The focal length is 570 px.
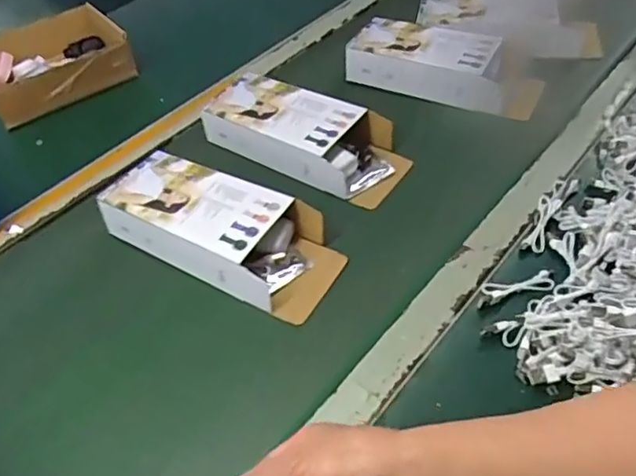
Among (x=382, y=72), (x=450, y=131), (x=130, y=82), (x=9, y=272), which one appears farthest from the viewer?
(x=130, y=82)

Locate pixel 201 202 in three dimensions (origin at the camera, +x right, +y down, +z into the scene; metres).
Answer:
(-0.119, -0.037, 0.585)

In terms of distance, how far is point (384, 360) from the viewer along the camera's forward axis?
49.6 centimetres

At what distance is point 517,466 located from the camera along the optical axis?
1.047 ft

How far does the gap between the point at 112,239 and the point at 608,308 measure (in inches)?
19.24

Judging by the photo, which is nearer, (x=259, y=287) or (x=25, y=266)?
(x=259, y=287)

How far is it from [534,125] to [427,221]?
0.608 ft

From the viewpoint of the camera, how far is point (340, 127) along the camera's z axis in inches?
25.82

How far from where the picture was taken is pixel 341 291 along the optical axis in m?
0.647

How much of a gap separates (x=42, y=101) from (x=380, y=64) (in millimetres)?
475

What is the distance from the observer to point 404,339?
1.663 ft

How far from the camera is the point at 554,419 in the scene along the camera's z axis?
1.096 feet

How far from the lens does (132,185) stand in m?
0.612

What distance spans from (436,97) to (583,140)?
190 mm

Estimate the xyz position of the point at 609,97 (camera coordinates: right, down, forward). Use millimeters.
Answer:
(374, -181, 728)

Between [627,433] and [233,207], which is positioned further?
[233,207]

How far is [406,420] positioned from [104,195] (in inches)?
15.02

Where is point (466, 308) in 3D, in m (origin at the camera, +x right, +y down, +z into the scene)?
(0.136, 0.064, 0.524)

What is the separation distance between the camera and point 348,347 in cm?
63.4

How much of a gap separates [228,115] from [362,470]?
0.476 meters

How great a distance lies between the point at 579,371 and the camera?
1.476 feet

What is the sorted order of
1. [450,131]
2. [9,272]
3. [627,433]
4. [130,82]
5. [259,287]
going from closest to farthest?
[627,433] → [259,287] → [9,272] → [450,131] → [130,82]
